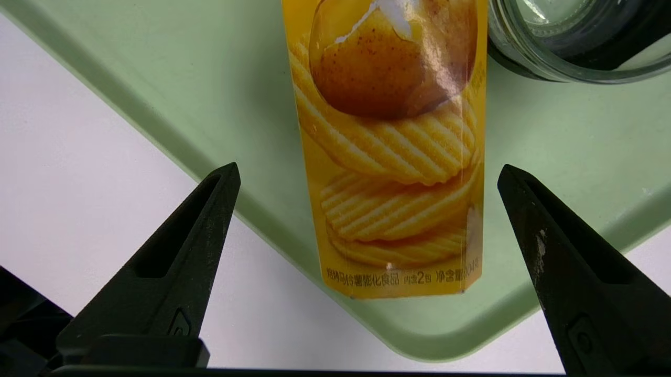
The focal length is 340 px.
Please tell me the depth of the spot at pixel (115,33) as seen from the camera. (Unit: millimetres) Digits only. 156
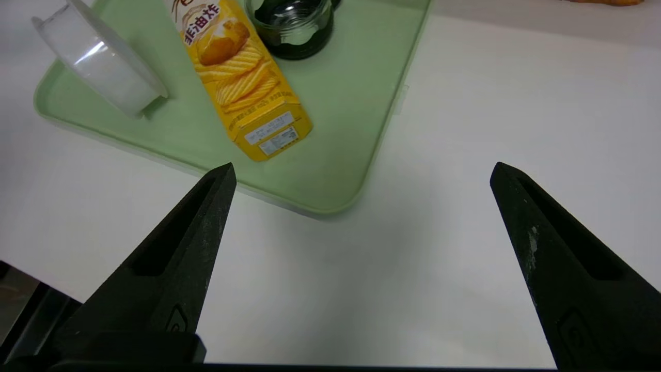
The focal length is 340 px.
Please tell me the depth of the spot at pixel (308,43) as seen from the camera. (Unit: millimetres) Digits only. 304
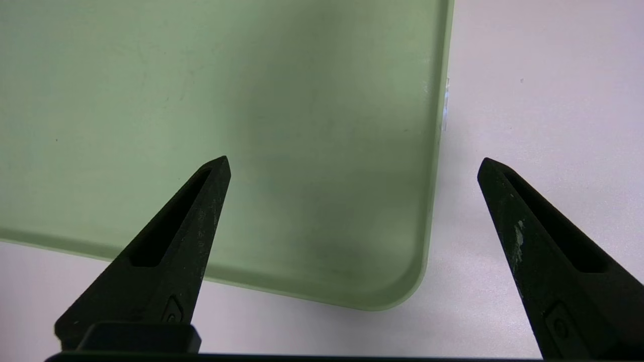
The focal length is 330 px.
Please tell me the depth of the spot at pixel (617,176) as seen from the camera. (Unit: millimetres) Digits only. 171
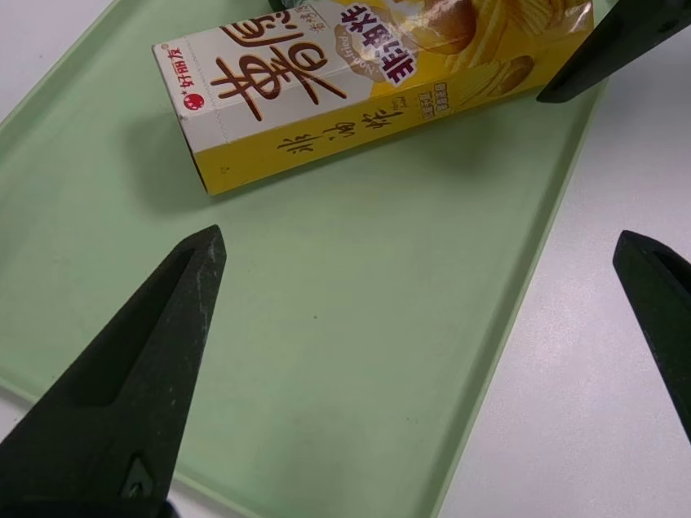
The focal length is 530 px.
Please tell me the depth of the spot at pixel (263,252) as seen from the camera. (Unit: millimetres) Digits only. 264
